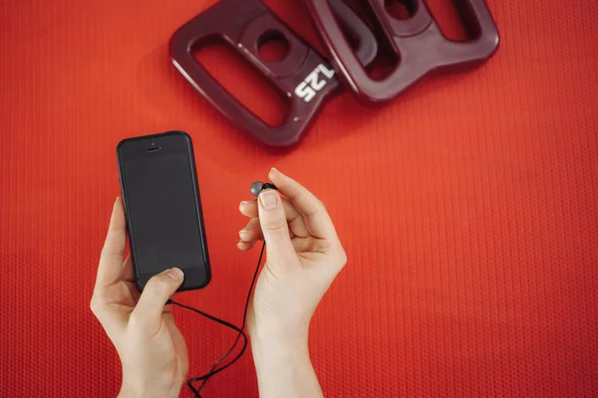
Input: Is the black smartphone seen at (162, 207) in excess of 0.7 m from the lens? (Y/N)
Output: N
